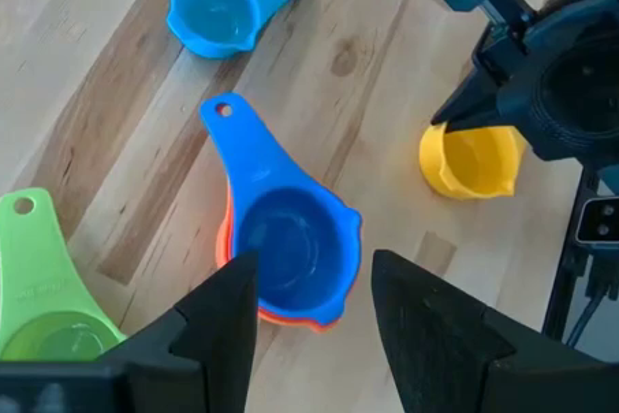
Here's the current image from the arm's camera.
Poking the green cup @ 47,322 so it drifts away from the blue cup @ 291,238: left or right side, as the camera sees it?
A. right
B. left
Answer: A
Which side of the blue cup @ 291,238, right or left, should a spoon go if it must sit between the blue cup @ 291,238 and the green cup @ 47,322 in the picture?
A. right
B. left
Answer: B
